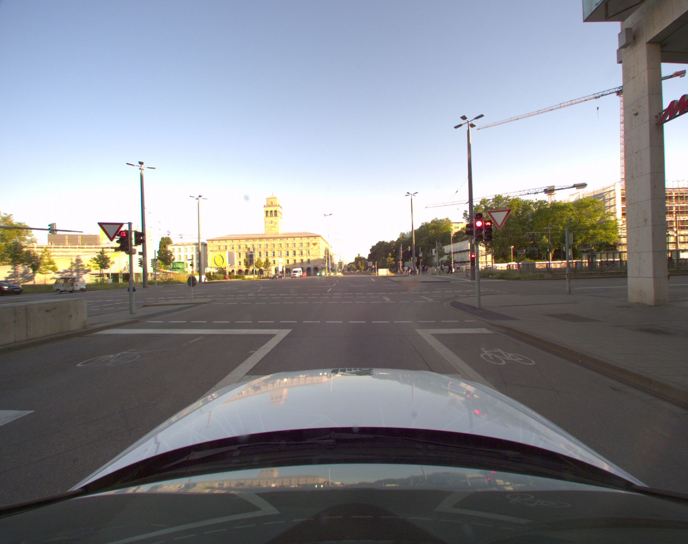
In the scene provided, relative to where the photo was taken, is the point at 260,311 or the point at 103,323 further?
the point at 260,311

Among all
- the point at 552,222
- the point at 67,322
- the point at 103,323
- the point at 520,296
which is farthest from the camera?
the point at 552,222

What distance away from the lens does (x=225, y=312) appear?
9800 millimetres

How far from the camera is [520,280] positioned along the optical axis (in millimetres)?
22781

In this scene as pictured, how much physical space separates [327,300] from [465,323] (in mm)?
7178

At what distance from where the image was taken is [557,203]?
221 ft

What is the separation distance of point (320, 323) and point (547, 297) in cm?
1106

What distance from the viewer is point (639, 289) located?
376 inches

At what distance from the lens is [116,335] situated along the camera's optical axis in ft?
20.9

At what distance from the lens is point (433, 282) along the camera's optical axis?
75.9 ft

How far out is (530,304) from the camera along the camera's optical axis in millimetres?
10126

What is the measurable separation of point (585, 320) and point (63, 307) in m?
13.5

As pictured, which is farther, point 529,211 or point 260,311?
point 529,211

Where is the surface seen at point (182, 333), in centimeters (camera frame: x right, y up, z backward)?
(-420, -156, -649)

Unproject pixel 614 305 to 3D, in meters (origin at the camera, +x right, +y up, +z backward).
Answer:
(9.53, -1.24, -9.24)

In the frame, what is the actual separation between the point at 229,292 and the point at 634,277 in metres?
22.2

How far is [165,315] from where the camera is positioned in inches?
364

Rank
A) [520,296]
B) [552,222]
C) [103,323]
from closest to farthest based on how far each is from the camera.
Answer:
[103,323] < [520,296] < [552,222]

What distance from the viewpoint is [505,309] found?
368 inches

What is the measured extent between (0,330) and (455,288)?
61.1ft

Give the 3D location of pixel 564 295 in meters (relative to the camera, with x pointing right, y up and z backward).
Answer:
(10.59, -1.21, -12.62)

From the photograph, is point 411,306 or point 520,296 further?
point 520,296

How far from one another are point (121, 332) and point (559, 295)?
1753 centimetres
